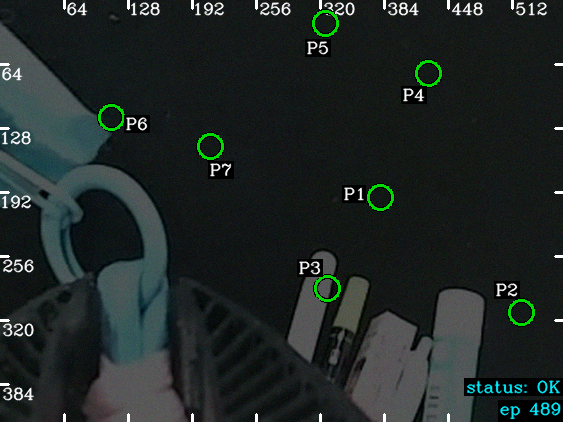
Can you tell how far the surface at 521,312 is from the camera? 39.6 cm.
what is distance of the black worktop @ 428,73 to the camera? 41.6 cm.
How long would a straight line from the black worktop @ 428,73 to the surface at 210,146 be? 12.5 cm.
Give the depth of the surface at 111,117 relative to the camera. 34.9 cm.
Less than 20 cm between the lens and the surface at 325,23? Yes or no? No.
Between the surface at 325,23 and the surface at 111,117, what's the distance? 12.3 cm.
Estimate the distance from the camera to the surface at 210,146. 36.2 cm.
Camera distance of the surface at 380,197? 38.7 cm.
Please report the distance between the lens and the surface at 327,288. 36.2 cm.
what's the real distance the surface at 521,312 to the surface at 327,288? 9.8 cm.
